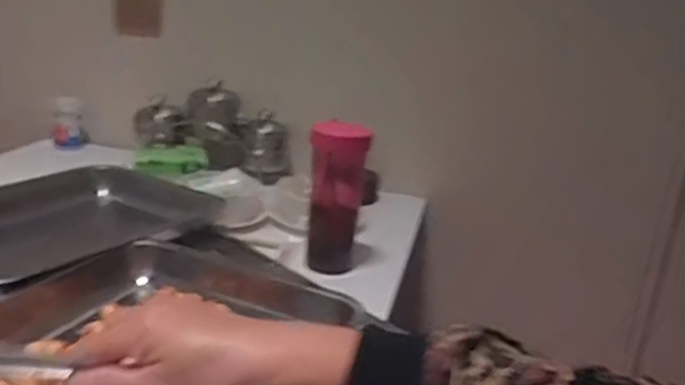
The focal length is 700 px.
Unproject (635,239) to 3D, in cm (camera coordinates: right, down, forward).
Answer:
(38.8, 6.3, 93.1)

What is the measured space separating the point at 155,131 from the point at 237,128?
5.78 inches

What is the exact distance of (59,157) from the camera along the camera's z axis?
1286mm

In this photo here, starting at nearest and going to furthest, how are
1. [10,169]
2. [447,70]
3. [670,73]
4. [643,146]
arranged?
1. [670,73]
2. [643,146]
3. [447,70]
4. [10,169]

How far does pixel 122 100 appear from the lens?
1299 mm

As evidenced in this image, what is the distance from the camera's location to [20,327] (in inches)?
27.10

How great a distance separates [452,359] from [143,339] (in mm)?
169

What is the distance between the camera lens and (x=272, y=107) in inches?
55.37

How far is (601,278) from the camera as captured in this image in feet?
3.549

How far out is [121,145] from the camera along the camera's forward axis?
132.2 cm

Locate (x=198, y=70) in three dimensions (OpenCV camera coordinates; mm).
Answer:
(-253, -214, 1237)

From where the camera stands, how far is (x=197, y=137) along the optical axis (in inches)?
47.69

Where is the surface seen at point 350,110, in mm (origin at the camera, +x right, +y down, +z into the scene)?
(14, -148, 1265)

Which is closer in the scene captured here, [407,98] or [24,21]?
[407,98]

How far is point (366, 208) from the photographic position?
46.87 inches

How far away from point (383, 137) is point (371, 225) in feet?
0.756

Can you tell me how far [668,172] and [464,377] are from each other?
0.447 meters

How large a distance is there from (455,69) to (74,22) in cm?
71.8

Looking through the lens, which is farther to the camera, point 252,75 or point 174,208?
point 252,75

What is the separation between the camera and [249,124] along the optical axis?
1.158m

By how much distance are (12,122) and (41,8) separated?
22.8 centimetres

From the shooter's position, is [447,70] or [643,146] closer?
[643,146]

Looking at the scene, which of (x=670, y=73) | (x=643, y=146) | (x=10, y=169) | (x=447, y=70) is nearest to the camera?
(x=670, y=73)
